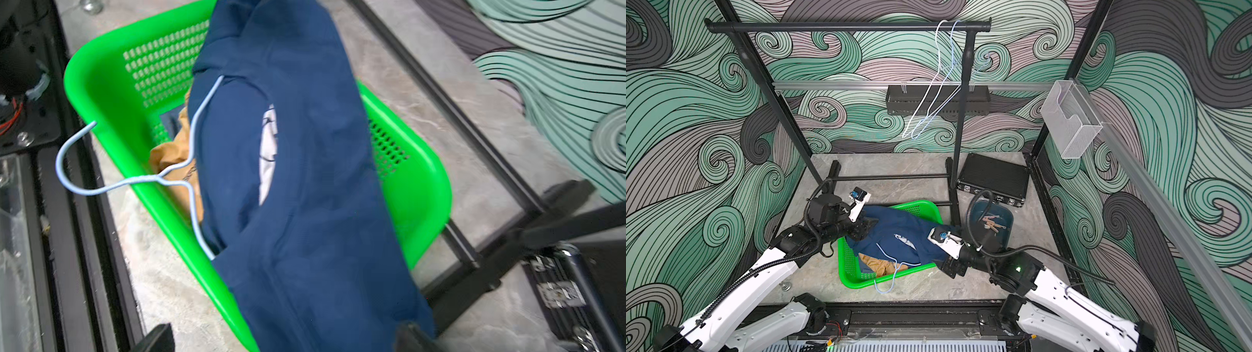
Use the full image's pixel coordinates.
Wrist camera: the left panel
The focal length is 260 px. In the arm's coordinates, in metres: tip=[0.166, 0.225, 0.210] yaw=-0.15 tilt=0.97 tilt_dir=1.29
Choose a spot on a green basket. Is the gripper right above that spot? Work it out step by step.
Green basket: pixel (104, 69)
Going straight down, the gripper lands at: (253, 338)
Gap right in the image ≈ -0.176 m
Gap up in the image ≈ 0.238 m
Image right, in the arm's axes = (cos(yaw), sin(yaw)) = (cos(-0.15), sin(-0.15)) = (0.989, -0.149)
Image up, in the arm's axes = (-sin(yaw), cos(yaw)) = (0.149, 0.989)
Move = gap right × image right + gap up × image up = -0.176 × (0.989, -0.149) + 0.238 × (0.149, 0.989) = (-0.139, 0.262) m
Goal = tip + move = (0.166, 0.225) + (-0.139, 0.262) = (0.027, 0.487) m
Length of the move = √((-0.139)² + 0.262²) = 0.297 m
Lined up (within 0.02 m)? 0.297 ≥ 0.02, so no
